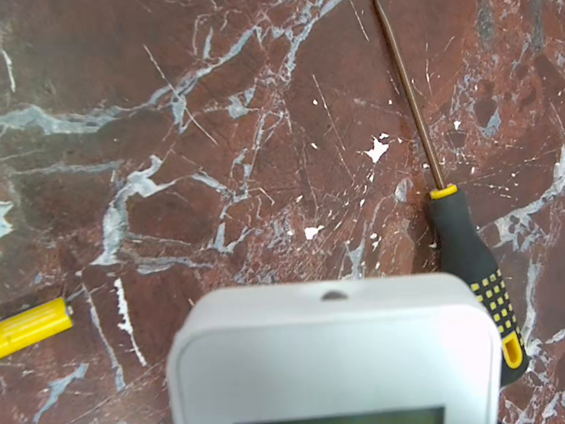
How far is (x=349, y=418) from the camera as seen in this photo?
80mm

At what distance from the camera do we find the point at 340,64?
21.7 cm

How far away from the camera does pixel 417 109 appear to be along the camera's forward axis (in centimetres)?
23.0

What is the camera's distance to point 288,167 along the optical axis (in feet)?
0.685

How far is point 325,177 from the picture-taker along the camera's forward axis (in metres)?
0.215

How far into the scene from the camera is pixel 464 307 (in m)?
0.075

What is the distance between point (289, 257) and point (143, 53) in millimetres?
97

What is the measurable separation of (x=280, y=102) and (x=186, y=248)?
2.76 inches

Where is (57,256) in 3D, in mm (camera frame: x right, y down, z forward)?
(-77, 14, 182)

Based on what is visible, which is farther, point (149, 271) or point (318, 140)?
point (318, 140)

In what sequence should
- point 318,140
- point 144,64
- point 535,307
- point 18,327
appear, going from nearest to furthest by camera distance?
point 18,327
point 144,64
point 318,140
point 535,307

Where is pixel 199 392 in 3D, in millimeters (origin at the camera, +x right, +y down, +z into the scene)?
(-12, 27, 79)

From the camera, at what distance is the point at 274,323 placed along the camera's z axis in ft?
0.247

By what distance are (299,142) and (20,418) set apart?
0.452ft

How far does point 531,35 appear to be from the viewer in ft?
0.844

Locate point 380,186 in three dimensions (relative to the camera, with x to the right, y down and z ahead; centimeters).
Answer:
(4.8, -1.2, 22.4)

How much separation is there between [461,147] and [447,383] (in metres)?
0.187

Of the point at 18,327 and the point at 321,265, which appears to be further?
the point at 321,265

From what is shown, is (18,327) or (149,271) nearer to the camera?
(18,327)

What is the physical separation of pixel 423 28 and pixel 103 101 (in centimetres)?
15.5

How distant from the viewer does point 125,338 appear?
18.9 cm

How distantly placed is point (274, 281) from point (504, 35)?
7.22 inches

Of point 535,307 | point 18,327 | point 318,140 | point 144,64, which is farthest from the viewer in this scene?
point 535,307
